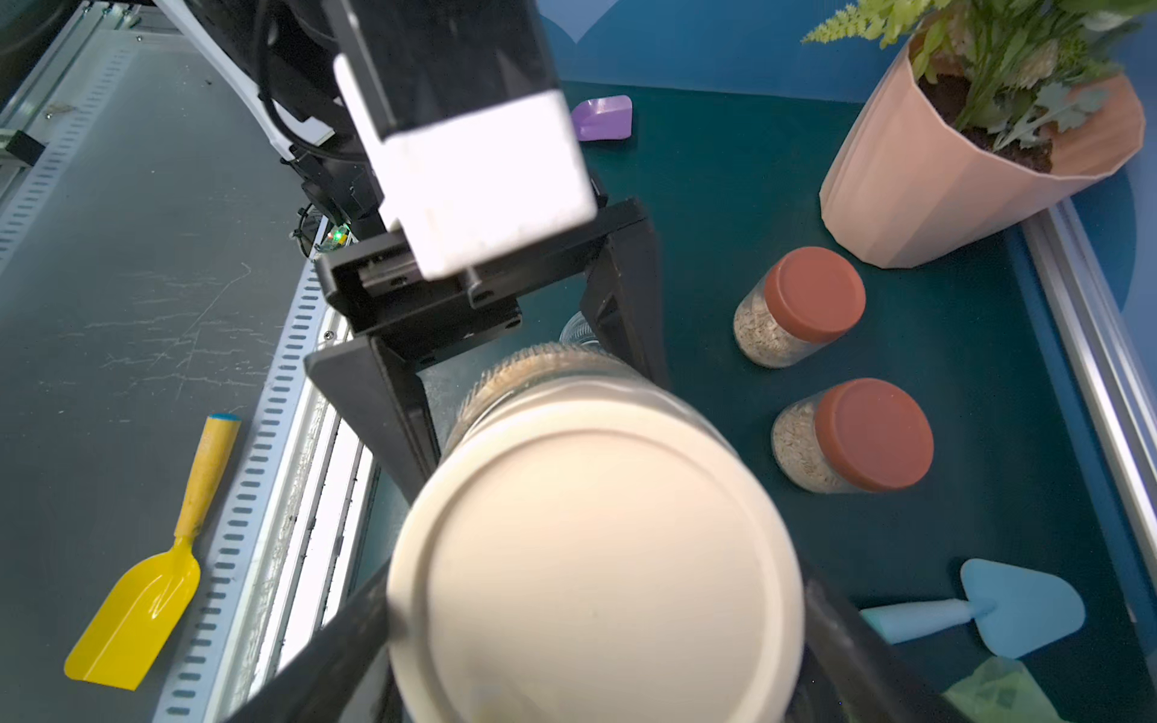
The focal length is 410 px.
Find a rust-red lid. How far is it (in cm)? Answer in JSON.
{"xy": [813, 287], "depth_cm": 36.1}
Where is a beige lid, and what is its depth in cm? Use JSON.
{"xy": [596, 591], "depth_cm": 7.7}
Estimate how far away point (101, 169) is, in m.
0.526
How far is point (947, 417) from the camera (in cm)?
43.9
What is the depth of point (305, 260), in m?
0.486
